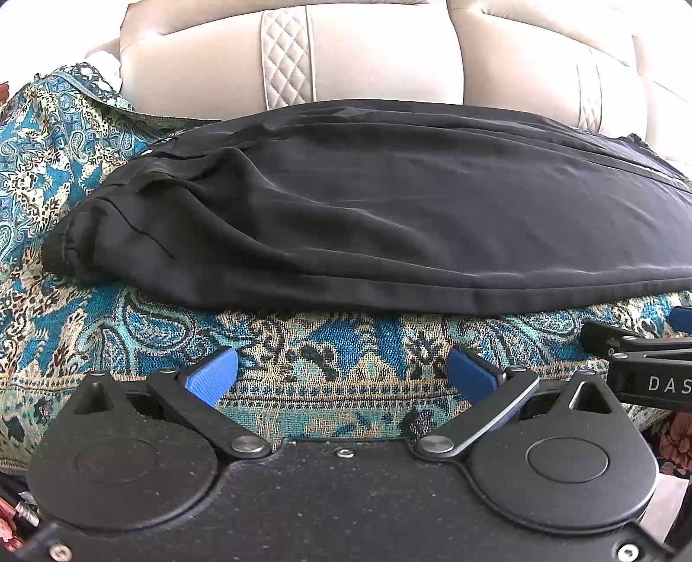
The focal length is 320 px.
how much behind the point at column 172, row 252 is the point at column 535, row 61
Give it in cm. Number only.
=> 27.0
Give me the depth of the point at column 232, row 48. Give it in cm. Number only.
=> 42.3
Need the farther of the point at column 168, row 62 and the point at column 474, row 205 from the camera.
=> point at column 168, row 62
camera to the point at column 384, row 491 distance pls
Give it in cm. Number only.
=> 4.7
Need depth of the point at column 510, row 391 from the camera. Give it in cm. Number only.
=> 7.8
